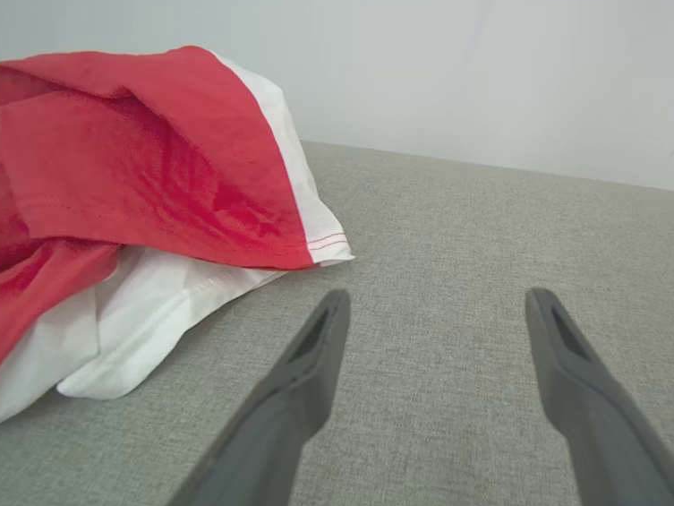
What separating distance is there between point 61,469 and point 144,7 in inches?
23.22

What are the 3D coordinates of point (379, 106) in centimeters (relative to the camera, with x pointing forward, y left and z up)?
(58.4, -5.8, 19.2)

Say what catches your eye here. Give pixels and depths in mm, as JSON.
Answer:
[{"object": "garment", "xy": [82, 218], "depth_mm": 214}]

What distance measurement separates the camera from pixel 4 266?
0.22m

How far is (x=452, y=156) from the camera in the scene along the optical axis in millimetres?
585

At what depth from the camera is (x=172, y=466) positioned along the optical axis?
18.3 cm

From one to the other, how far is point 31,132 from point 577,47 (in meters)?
0.52

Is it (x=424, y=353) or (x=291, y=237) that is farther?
(x=291, y=237)

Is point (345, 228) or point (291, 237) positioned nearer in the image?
point (291, 237)

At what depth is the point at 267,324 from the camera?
23.7cm

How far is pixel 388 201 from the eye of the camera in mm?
343

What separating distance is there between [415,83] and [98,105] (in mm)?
404

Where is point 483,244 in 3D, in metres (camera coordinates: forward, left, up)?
(0.282, -0.099, 0.007)

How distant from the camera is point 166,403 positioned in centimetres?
20.6

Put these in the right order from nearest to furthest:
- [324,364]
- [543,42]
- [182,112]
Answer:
1. [324,364]
2. [182,112]
3. [543,42]

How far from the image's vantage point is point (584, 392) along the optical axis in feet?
0.22

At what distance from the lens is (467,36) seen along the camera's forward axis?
51.3cm

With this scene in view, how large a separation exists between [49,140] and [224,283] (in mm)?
100
